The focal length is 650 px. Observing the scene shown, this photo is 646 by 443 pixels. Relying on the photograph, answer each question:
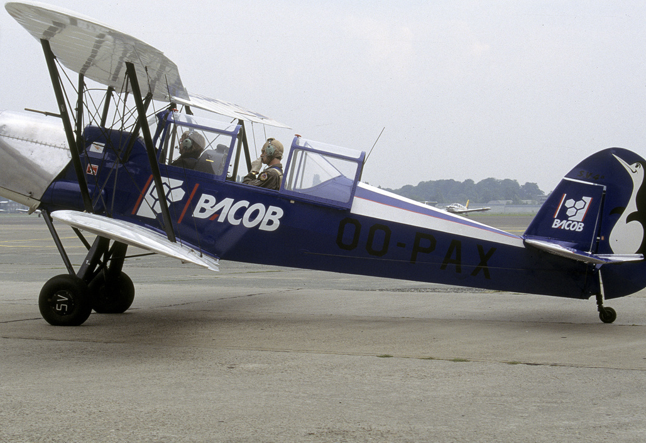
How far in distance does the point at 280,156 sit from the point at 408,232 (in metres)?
1.90

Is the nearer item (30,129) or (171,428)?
(171,428)

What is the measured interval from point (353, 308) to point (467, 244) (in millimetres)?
2276

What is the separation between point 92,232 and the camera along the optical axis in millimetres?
6498

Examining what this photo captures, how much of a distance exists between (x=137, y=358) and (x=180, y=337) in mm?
1167

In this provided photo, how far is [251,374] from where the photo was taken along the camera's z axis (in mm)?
5319

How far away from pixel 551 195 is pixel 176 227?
4.64m

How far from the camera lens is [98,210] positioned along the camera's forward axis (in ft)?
27.0

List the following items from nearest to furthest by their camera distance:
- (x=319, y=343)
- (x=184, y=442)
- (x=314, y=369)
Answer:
1. (x=184, y=442)
2. (x=314, y=369)
3. (x=319, y=343)

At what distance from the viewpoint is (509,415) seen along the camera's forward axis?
4203 mm

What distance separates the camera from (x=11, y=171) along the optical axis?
811 centimetres

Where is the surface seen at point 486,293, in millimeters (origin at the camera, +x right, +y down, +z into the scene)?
(2918, 1281, 11748)

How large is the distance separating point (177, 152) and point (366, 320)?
10.6 feet

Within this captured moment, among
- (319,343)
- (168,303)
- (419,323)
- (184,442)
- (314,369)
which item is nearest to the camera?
(184,442)

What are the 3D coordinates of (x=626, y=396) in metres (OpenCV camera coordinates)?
(2.14, 1.24, 4.67)

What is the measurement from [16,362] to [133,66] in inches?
133

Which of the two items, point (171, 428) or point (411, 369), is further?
point (411, 369)

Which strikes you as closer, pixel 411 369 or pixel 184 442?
pixel 184 442

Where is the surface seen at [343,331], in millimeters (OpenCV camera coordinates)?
(234, 1269, 7543)

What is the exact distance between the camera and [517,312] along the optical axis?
358 inches

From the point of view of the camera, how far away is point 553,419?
13.5ft

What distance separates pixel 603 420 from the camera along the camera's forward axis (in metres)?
4.09

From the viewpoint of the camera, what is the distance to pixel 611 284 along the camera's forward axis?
7.89 meters
